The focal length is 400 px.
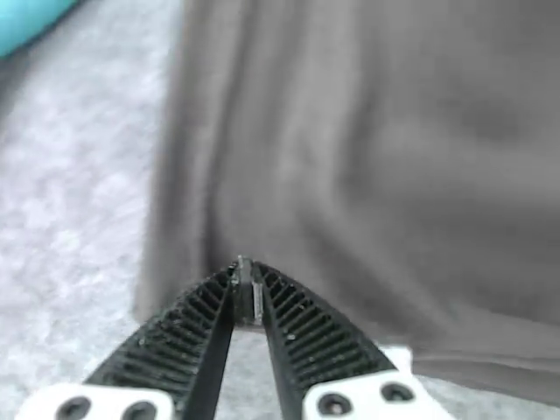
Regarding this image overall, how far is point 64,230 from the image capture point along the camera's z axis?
130mm

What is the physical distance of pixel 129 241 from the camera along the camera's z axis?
0.432ft

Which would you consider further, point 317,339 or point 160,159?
point 160,159

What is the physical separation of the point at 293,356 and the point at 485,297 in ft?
0.27

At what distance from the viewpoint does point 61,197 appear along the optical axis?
128mm

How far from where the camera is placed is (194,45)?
119mm

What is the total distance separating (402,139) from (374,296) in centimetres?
5.2

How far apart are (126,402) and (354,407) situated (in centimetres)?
4.0

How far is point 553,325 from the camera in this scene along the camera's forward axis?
0.442ft

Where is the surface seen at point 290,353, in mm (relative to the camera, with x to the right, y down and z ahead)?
(4, 32, 88)

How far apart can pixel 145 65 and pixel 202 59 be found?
0.056 ft

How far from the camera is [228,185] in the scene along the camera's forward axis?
0.13 meters

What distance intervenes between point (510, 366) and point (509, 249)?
0.04 metres

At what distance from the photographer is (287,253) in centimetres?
13.2

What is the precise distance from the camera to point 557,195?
0.433ft

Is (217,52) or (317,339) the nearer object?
(317,339)

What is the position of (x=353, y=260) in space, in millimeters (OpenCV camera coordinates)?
(27, 18, 131)

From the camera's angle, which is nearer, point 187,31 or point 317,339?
point 317,339

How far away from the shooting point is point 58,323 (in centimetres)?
13.8

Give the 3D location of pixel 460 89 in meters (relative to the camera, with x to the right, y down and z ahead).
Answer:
(0.059, -0.036, 0.124)

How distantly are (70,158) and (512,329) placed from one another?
155 millimetres
